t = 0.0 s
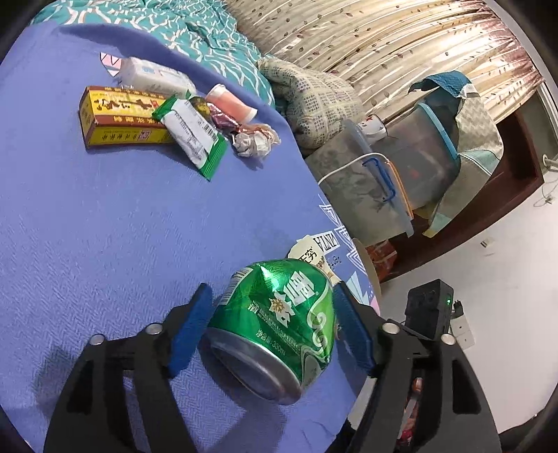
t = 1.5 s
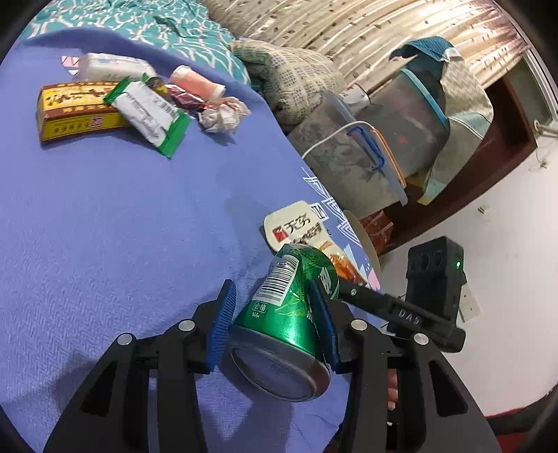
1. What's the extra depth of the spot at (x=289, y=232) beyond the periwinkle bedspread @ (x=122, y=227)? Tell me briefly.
Approximately 11.2 centimetres.
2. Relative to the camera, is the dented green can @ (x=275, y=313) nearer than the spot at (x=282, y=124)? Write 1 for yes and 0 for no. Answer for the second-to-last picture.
1
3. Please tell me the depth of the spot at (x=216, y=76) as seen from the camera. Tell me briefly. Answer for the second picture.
Around 34.7 centimetres.
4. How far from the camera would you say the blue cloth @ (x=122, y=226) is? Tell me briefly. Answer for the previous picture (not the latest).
About 11.1 centimetres from the camera.
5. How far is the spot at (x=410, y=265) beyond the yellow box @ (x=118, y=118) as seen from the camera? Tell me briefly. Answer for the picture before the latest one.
Around 119.1 centimetres deeper.
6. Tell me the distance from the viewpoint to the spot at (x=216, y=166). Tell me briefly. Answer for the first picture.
21.5 centimetres from the camera.
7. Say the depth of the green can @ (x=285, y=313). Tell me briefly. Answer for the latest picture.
Maybe 9.4 centimetres.
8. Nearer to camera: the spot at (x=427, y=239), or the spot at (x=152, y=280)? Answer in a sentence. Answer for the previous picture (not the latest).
The spot at (x=152, y=280) is in front.
